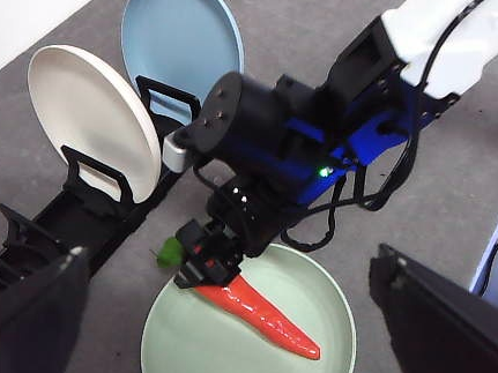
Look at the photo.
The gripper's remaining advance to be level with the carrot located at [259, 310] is 296 mm.
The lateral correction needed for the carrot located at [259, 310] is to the right.
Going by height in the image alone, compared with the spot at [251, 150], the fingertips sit lower.
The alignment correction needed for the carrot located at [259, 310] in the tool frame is 26 mm to the right and 234 mm down.
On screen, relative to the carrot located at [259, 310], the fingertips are higher.
